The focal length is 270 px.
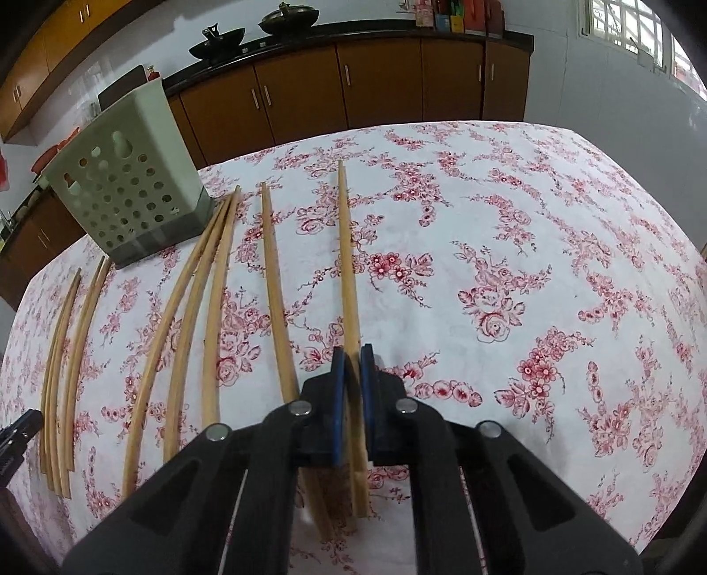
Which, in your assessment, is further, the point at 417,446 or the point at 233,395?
the point at 233,395

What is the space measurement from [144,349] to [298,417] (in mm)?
150

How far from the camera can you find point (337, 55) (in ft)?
2.934

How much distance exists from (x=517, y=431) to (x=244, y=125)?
1.431 metres

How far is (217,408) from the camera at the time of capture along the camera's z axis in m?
0.121

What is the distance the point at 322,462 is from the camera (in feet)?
0.214

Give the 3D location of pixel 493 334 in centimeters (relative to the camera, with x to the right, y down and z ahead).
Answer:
(7.5, 2.4, 12.9)

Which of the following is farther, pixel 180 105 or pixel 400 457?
pixel 180 105

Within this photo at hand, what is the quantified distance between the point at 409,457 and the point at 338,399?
1.21 inches

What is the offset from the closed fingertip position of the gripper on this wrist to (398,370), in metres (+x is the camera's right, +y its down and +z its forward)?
(0.021, 0.003, -0.004)

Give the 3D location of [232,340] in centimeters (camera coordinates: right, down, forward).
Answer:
(-7.0, 3.0, 14.6)

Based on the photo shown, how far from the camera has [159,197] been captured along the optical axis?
17.4cm

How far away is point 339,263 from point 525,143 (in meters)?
0.314

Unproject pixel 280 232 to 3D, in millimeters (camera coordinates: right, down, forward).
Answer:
(-54, -42, 197)

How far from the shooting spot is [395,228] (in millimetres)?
185

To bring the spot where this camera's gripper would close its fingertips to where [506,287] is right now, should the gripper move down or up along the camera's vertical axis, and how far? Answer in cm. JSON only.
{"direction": "up", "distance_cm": 3.7}

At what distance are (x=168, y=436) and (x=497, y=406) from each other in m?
0.175

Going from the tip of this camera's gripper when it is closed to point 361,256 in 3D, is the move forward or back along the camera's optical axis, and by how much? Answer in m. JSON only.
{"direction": "forward", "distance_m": 0.043}

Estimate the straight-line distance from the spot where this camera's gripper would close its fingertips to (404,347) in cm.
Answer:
2.6

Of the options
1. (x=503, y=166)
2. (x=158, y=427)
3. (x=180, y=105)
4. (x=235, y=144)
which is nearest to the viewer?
(x=158, y=427)

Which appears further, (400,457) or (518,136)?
(518,136)

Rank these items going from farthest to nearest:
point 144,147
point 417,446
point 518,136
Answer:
1. point 518,136
2. point 144,147
3. point 417,446

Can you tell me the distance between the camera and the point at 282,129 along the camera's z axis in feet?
3.763

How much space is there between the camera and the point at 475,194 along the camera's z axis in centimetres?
20.3

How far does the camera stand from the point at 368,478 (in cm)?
9.6

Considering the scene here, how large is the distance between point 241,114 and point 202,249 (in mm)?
1211

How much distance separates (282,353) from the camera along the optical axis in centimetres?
13.5
